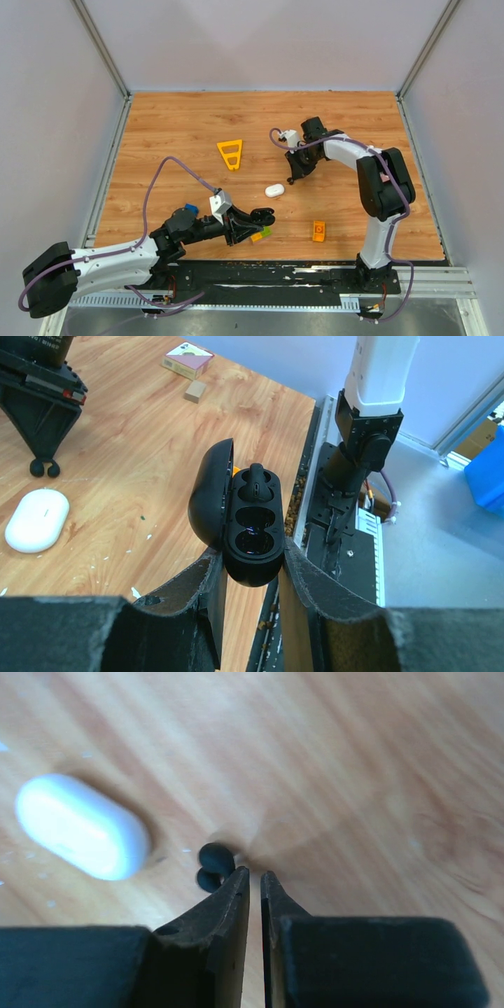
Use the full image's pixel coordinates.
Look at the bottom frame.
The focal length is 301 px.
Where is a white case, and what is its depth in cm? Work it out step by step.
Location: (81, 826)
Edges: (20, 788), (144, 864)
Size in the image = √((144 − 20)² + (864 − 788)²) = 145 px
Physical size ≈ 6.7 cm
Distance from the camera = focal length × physical size / size in the image = 301 × 6.7 / 145 = 13.9 cm
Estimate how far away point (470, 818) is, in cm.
12.1
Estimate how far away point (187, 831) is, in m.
0.153
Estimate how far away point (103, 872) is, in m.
0.147
